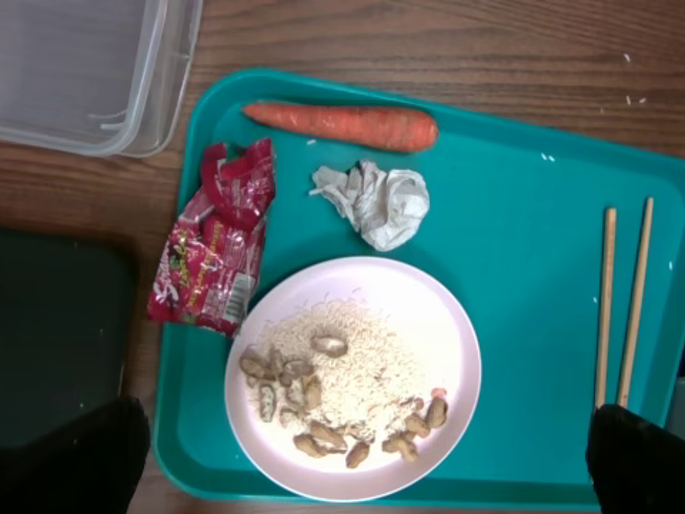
Measured from the camera, pixel [256, 52] is 32 cm away.
The actual distance between pixel [237, 232] and pixel [408, 361] is close to 16 cm.
The distance from pixel [256, 52] to pixel [39, 182] is 17 cm.
In this image, the depth of pixel [488, 173] is roughly 34 cm.
For pixel [678, 216] versus pixel [39, 182], closer to the camera is pixel [39, 182].
In this image, the depth of pixel [408, 361] is roughly 35 cm.
